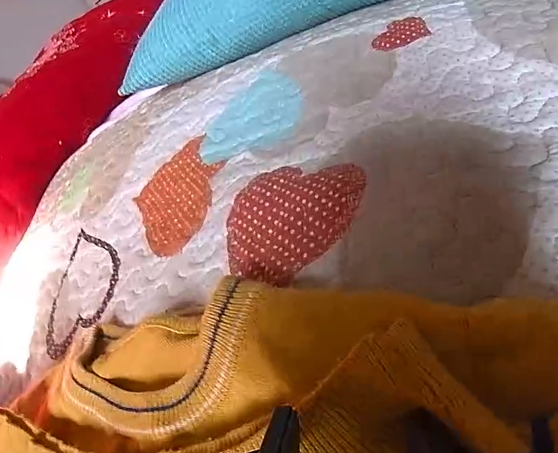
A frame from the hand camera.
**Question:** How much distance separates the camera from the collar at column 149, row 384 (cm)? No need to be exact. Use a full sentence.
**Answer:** The collar at column 149, row 384 has a depth from the camera of 19 centimetres.

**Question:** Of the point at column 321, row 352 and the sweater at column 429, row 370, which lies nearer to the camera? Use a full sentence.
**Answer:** The point at column 321, row 352 and the sweater at column 429, row 370 differ in depth, and the closer of them is the sweater at column 429, row 370.

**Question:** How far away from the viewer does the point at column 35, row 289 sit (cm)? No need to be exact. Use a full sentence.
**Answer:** The point at column 35, row 289 has a depth from the camera of 39 centimetres.

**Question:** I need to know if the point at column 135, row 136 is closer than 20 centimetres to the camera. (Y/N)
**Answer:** N

